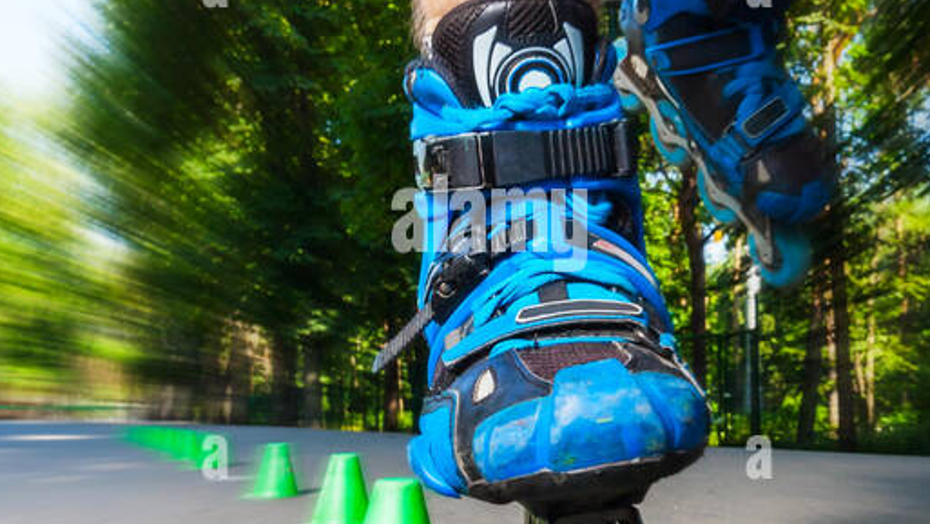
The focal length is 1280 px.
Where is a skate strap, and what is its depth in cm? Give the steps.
Position in the image: (526, 156)
Edge pixels: (417, 164), (628, 149)
Span in pixels = √((628 − 417)² + (164 − 149)²) = 212 px
Physical span ≈ 8.1 cm
Depth = focal length × physical span ÷ span in pixels = 1280 × 8.1 ÷ 212 = 48.9 cm
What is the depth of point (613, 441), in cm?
41.6
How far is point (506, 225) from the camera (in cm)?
49.4
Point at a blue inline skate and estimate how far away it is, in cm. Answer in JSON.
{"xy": [546, 336], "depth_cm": 45.9}
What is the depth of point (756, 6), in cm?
71.5
